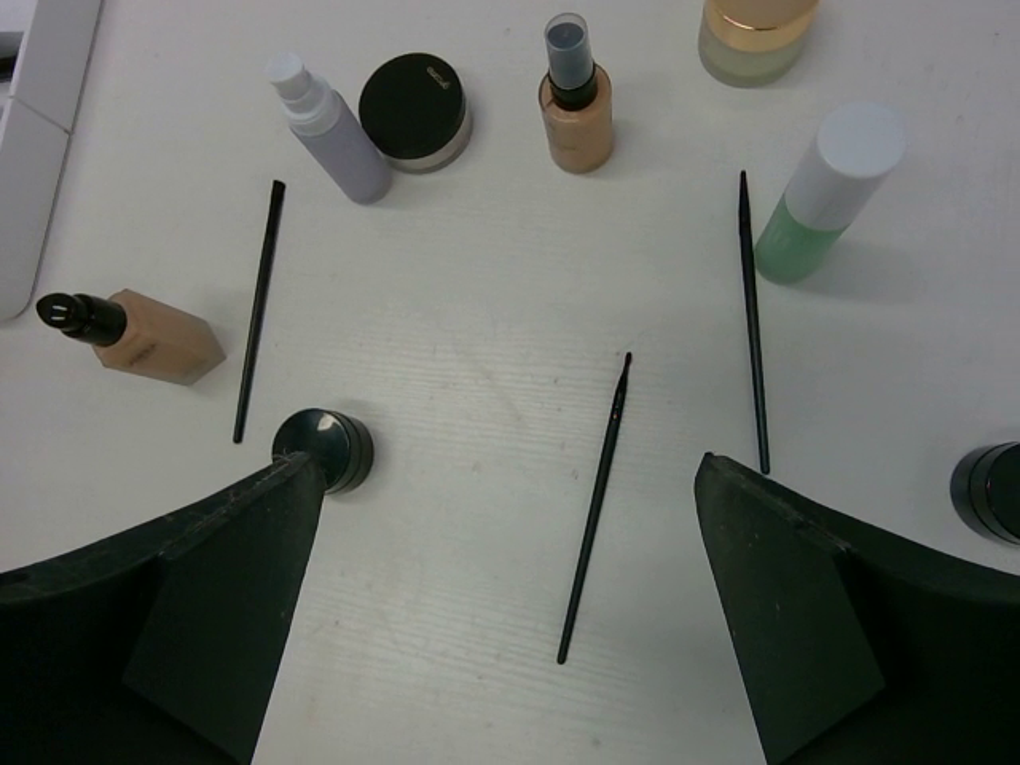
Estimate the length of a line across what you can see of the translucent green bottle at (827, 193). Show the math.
True size ≈ 2.9 cm
Edges: (797, 170), (856, 215)
Apparent size = sqrt((856 - 797)^2 + (215 - 170)^2) = 74 px
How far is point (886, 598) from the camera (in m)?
0.073
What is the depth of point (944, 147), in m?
0.321
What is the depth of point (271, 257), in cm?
38.2
